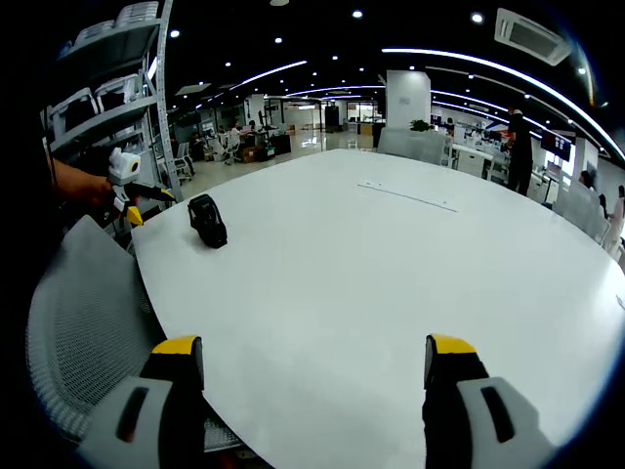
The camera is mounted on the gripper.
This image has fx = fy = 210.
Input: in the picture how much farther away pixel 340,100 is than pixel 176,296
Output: Approx. 198.6 inches.
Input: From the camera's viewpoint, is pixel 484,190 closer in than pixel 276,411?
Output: No.
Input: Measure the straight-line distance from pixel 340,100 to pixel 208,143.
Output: Approx. 161.9 inches.
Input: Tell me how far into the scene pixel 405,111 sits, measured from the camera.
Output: Approx. 179.5 inches.
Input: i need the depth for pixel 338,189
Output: Approx. 22.6 inches.
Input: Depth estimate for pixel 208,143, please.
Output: Approx. 180.9 inches.
